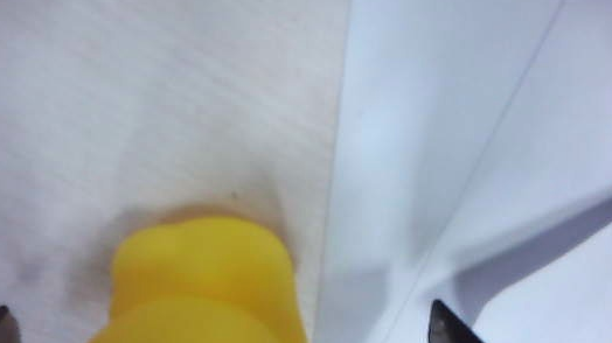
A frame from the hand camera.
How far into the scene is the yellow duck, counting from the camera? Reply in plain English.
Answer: It's about 3.2 inches away.
